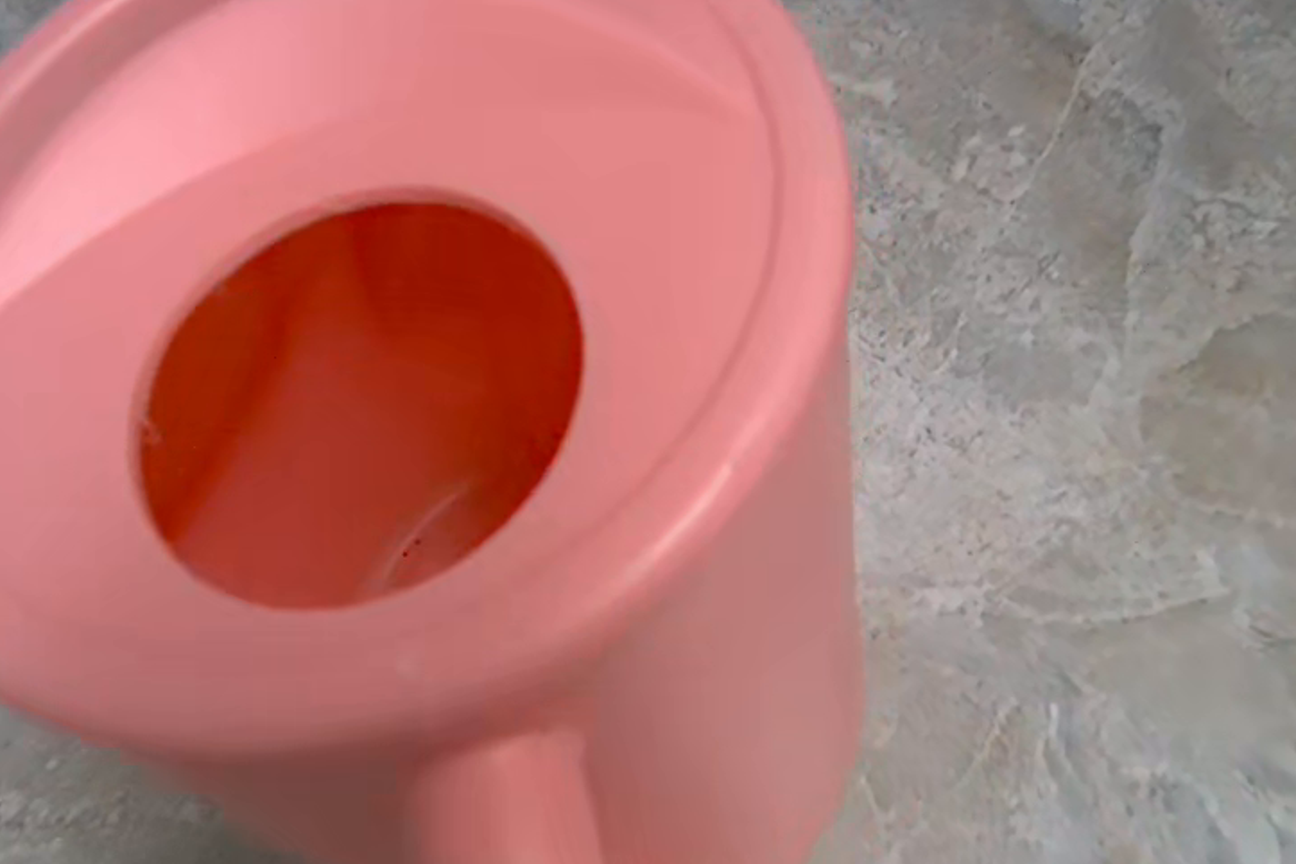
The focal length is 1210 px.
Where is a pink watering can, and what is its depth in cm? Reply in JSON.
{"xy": [380, 162], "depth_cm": 11.7}
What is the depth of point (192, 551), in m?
0.107
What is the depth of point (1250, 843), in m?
0.194
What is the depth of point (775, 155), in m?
0.110
